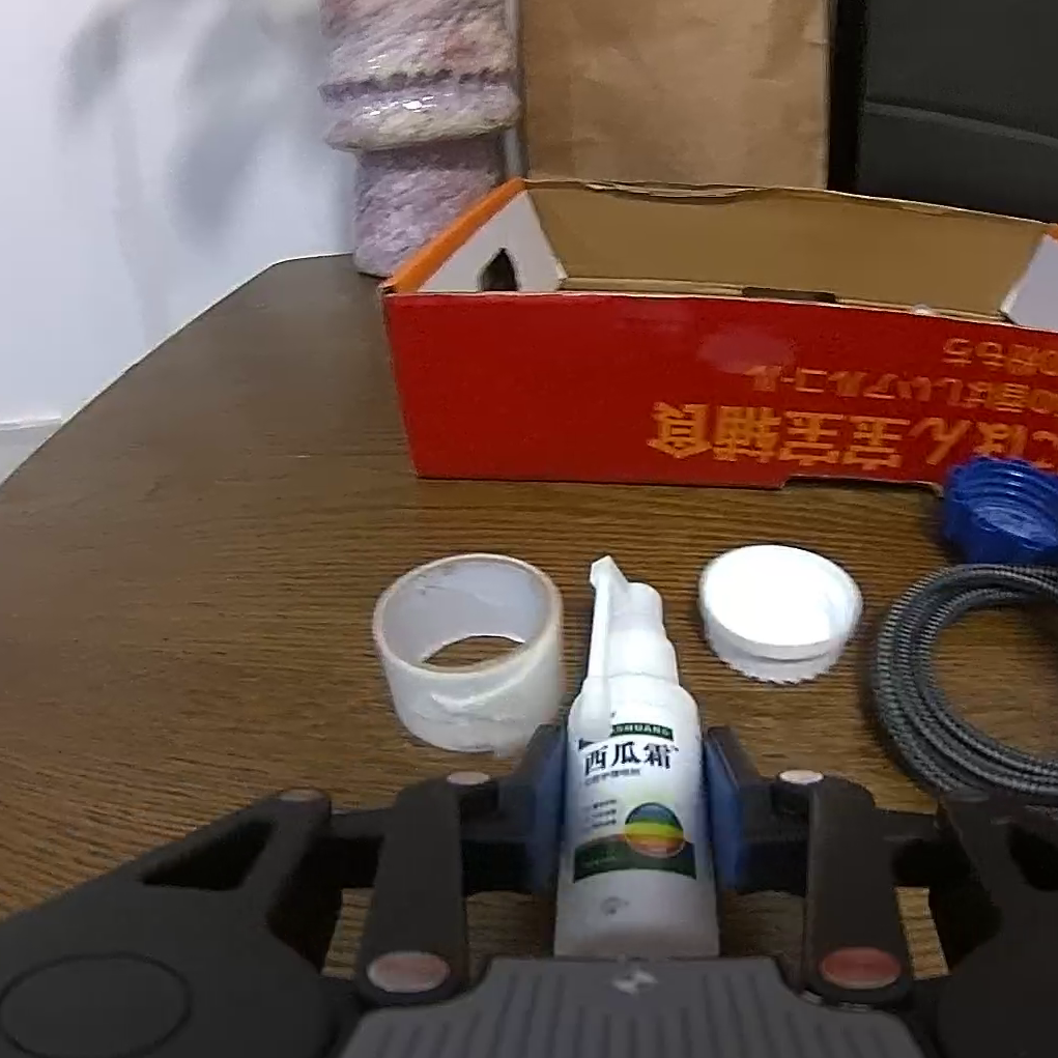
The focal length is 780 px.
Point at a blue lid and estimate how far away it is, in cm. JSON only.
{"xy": [1006, 511], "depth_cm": 23.6}
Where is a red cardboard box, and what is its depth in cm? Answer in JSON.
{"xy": [580, 329], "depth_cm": 23.3}
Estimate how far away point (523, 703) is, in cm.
17.2
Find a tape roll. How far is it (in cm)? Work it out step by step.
Location: (477, 707)
Endpoints: (379, 656), (560, 651)
Apparent size = √((560 - 379)² + (656 - 651)²) = 181 px
Real size ≈ 4.1 cm
Distance = focal length × real size / apparent size = 780 × 4.1 / 181 = 17.7 cm
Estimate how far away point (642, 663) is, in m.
0.153
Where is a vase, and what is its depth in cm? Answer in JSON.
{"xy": [420, 94], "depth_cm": 40.1}
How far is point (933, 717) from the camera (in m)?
0.179
